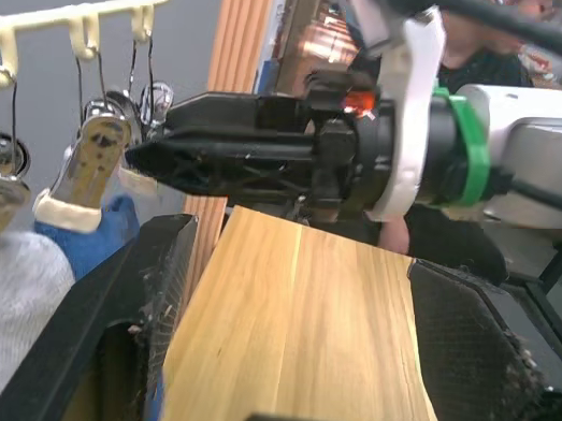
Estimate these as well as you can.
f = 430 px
Which is nearer in depth, the surface at (262,267) or the surface at (486,205)? The surface at (486,205) is nearer.
Which is nearer in depth, the surface at (529,385) or the surface at (549,155)? The surface at (529,385) is nearer.
Which is nearer in depth, the surface at (159,318) or the surface at (333,173)? The surface at (159,318) is nearer.
From where this photo was taken, how far away is the surface at (394,214) (inches)? 6.9 inches.
